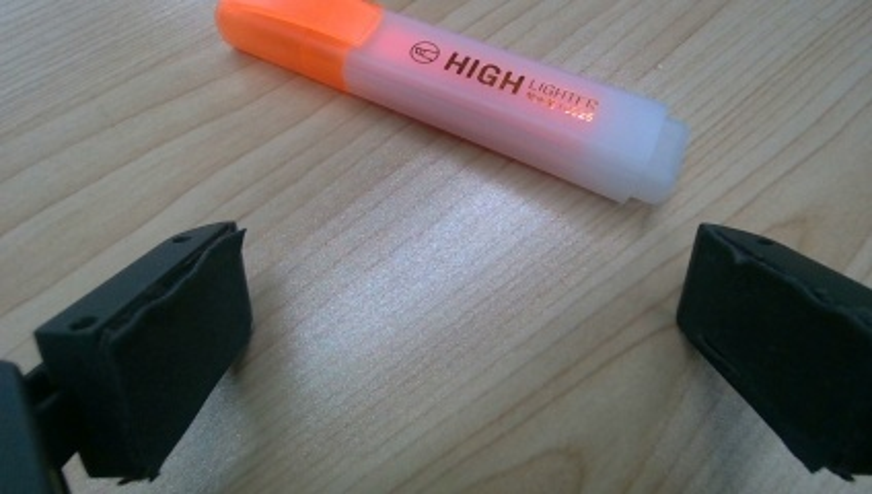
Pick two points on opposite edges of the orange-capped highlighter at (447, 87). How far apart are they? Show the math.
Actual span ≈ 2.3 cm
Edges: (434, 126), (465, 37)
Span in pixels = √((465 - 434)² + (126 - 37)²) = 94 px
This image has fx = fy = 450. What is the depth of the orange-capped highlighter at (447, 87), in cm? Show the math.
Distance from the camera = focal length × actual span / span in pixels = 450 × 2.3 / 94 = 11.0 cm
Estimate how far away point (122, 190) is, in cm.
10.7
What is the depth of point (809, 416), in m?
0.062
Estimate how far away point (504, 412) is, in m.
0.089
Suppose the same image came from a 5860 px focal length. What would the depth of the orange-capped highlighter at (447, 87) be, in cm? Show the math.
Distance from the camera = focal length × actual span / span in pixels = 5860 × 2.3 / 94 = 143.4 cm
